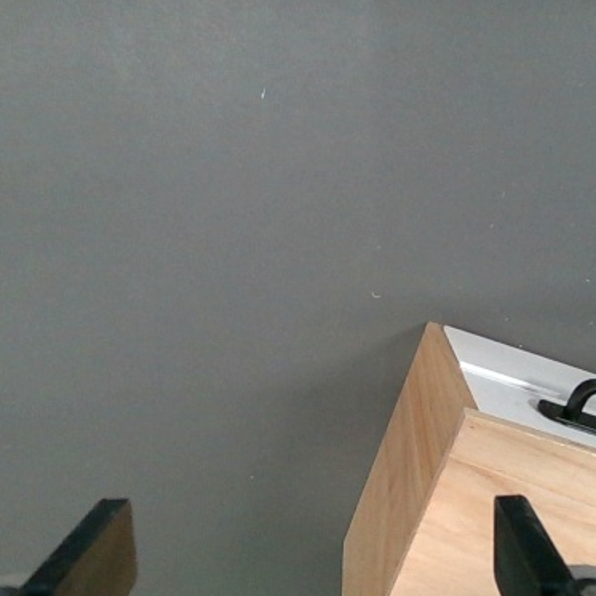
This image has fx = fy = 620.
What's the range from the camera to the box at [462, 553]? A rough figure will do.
405 millimetres
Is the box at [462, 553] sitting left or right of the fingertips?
right
